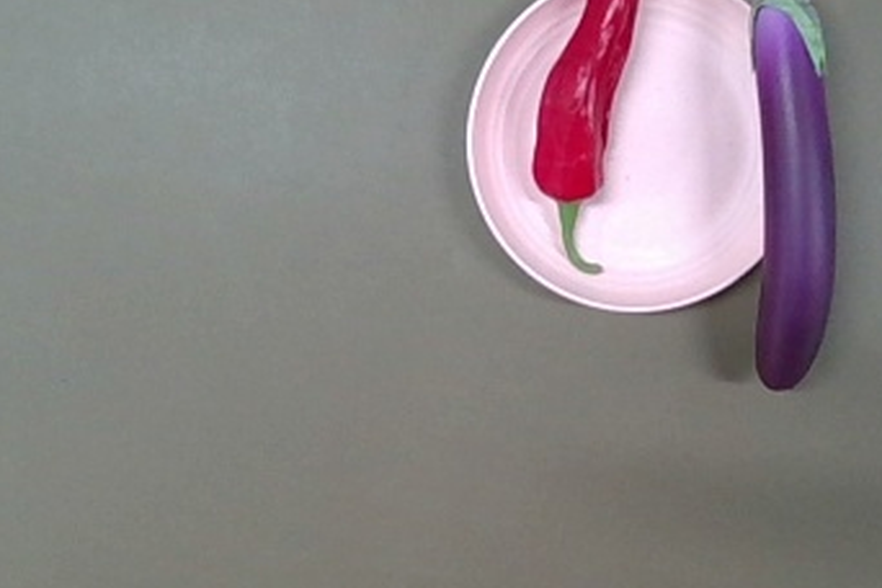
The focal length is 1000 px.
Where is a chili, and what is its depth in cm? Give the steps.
Pixel: (581, 96)
Edges: (539, 107), (610, 117)
Span in pixels = √((610 − 539)² + (117 − 107)²) = 72 px
True span ≈ 4.1 cm
Distance = focal length × true span ÷ span in pixels = 1000 × 4.1 ÷ 72 = 56.9 cm
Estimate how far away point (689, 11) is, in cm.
58.3
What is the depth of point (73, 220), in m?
0.63
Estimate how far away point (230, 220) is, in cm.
62.2
